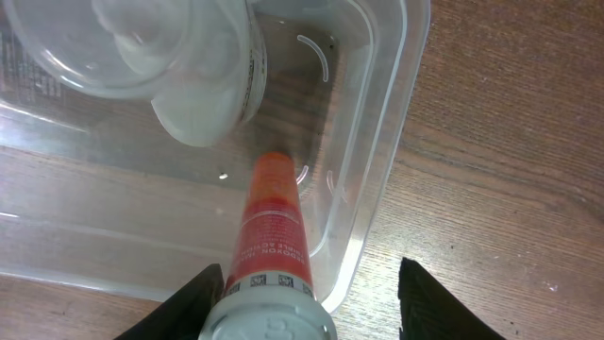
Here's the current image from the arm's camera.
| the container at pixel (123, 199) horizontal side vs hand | Left |
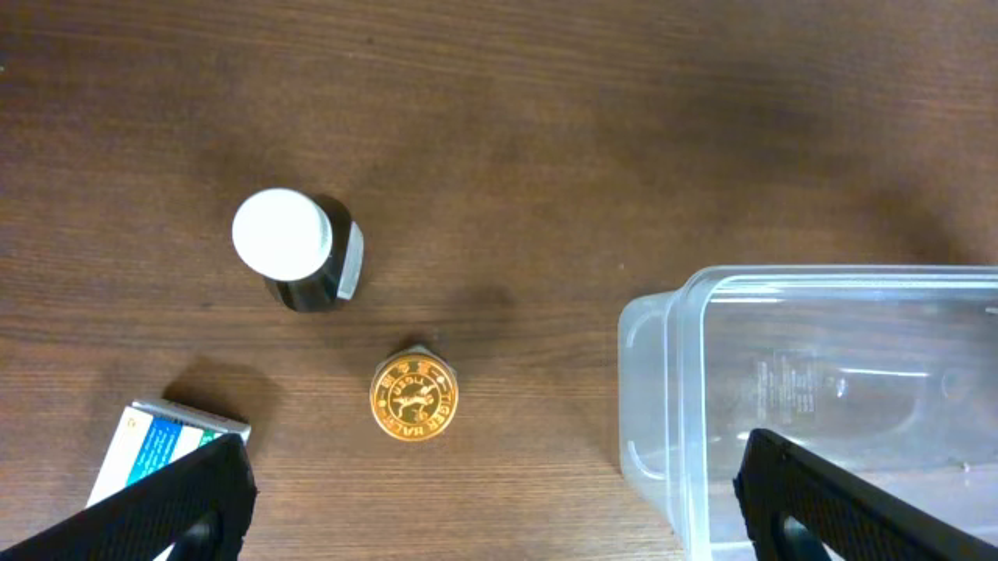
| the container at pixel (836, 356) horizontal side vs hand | Right |
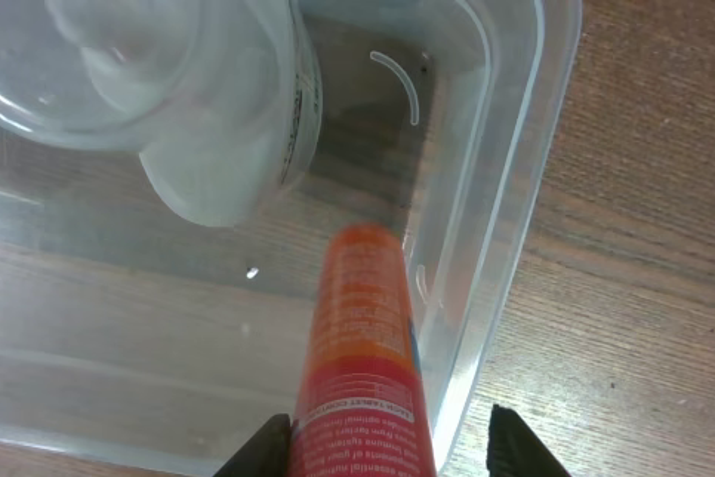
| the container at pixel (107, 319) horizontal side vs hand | Left |
